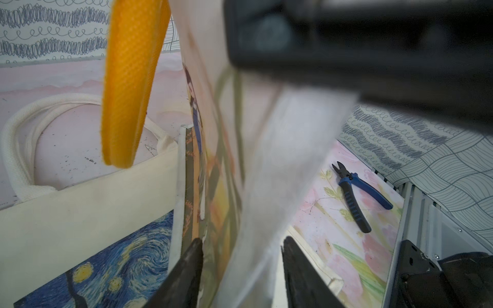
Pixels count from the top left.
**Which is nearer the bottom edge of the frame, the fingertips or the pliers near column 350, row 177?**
the fingertips

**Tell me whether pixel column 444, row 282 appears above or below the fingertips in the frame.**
below

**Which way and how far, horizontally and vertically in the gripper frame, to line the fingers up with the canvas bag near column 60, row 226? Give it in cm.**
left: 22.6, down: 8.8

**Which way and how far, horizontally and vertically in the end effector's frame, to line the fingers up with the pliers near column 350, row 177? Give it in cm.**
right: 25.3, down: 15.2

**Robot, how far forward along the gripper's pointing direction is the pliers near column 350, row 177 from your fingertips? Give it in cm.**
27.3

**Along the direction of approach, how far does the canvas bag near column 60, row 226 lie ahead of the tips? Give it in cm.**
8.9

